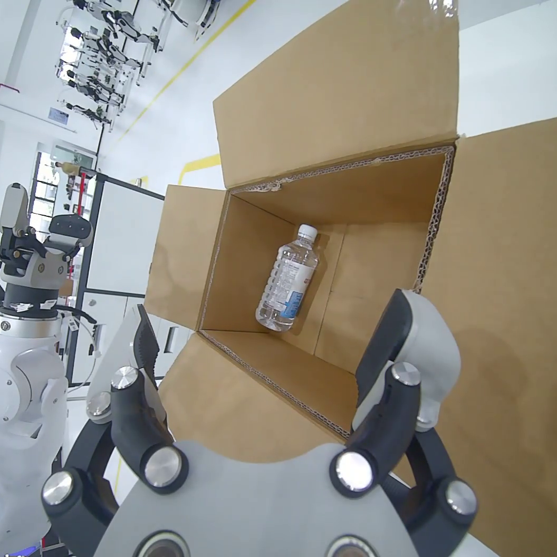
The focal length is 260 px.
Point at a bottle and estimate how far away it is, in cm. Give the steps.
Pixel: (295, 266)
Opposite edges: (268, 327), (311, 226)
Size in the image = √((311 - 268)² + (327 - 226)²) = 110 px
Physical size ≈ 18.0 cm
Depth = focal length × physical size / size in the image = 260 × 18.0 / 110 = 42.5 cm
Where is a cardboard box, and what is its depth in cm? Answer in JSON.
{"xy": [339, 140], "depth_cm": 22.3}
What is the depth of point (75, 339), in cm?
77.4
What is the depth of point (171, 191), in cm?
44.0
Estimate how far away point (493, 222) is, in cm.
14.1
